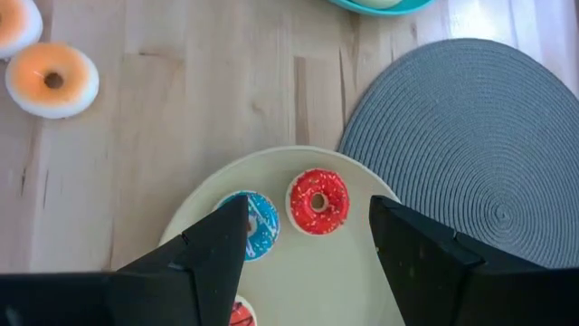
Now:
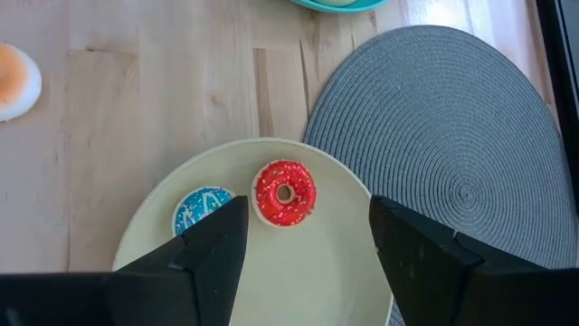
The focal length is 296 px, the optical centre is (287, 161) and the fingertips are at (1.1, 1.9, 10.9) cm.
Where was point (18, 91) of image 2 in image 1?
[76, 91]
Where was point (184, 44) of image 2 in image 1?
[228, 51]
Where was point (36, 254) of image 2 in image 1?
[84, 247]
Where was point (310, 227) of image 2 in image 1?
[342, 238]
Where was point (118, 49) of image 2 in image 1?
[167, 54]
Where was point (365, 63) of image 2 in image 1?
[403, 76]
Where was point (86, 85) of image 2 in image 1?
[137, 87]
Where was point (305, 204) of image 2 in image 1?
[338, 214]
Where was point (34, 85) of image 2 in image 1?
[92, 86]
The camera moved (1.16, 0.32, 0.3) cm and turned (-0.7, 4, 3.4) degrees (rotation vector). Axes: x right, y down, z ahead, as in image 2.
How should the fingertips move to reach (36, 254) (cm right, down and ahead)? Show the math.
Match in image 1: (84, 247)
Lens distortion: small
Without the rotation = (84, 247) rotated by (0.7, -4, -3.4) degrees = (59, 261)
Disparity in x = 59 - 36 = 23 px
Pixels from centre = 59 - 287 = -228 px
Depth = (focal length * move right - pixels from centre * move ahead) / disparity = (296 * 1.16 - (-228) * 0.3) / 23 = (343.36 - (-68.4)) / 23 = 411.76 / 23 = 17.9 cm
Right of the camera ≈ -15.4 cm
Down from the camera ≈ 5.7 cm
Offset = (right, down, depth) - fingertips = (-15.4, 5.7, 17.9) - (1.1, 1.9, 10.9) = (-16.5, 3.8, 7.0) cm
Between the fingers? no
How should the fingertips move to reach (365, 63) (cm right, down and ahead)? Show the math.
Match in image 1: (403, 76)
Lens distortion: small, but the point shifts too little to triangulate reliably
Estimated depth ≈ 28.5 cm
Right of the camera = (x - centre x) * depth / focal length = (365 - 287) * 28.5 / 296 = 7.5 cm
Down from the camera = (y - centre y) * depth / focal length = (63 - 161) * 28.5 / 296 = -9.4 cm
Offset = (right, down, depth) - fingertips = (7.5, -9.4, 28.5) - (1.1, 1.9, 10.9) = (6.4, -11.3, 17.6) cm
Between the fingers? no
